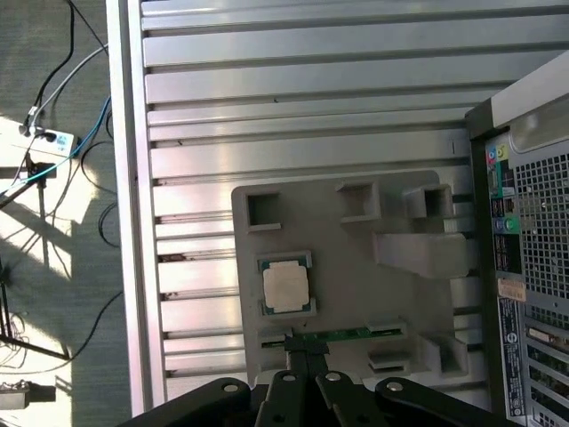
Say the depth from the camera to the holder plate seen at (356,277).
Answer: 360 millimetres.
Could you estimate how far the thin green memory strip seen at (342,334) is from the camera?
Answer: 350 millimetres.
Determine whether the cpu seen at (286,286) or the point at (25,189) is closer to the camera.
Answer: The cpu seen at (286,286).
